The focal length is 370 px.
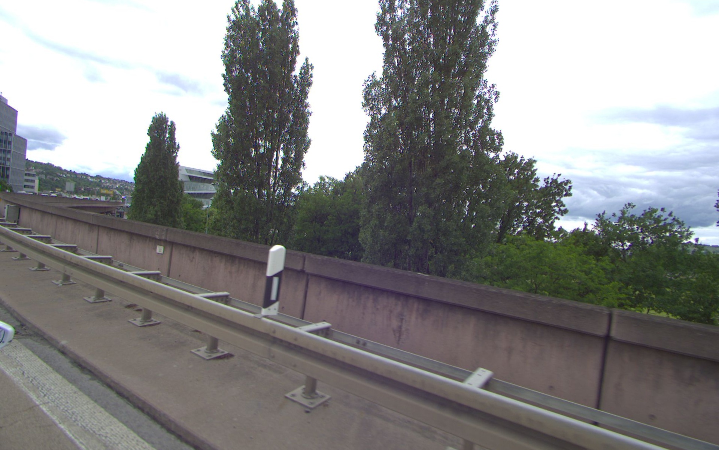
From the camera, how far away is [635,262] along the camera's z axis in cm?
2376

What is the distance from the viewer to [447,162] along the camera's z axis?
13264 millimetres

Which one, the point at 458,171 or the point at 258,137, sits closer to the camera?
the point at 458,171

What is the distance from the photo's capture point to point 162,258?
6288mm

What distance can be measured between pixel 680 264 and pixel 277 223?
22463 millimetres

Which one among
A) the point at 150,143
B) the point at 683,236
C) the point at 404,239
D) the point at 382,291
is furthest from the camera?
the point at 150,143

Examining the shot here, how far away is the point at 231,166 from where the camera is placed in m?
20.5

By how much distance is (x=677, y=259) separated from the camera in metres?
20.3

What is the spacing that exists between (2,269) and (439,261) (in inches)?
454

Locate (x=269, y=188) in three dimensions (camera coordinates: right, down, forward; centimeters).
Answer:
(-512, -254, 2071)

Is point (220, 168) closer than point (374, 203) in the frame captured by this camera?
No

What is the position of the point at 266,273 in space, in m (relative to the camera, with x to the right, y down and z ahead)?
(-1.25, 0.48, 4.87)

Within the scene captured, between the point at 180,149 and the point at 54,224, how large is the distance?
5033 cm

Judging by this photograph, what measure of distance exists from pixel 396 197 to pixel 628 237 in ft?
52.9

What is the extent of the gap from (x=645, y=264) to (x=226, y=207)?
23.2 metres

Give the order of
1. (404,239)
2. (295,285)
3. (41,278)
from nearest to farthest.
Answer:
(295,285)
(41,278)
(404,239)

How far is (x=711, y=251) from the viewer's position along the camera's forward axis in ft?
64.6

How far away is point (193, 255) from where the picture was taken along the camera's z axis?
580cm

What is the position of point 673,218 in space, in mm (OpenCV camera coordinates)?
(18941, -937, 22381)

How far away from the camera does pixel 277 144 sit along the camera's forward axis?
21296mm

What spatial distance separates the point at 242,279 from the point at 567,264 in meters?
16.9

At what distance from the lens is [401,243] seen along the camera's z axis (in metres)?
15.1

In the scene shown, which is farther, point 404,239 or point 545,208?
point 545,208
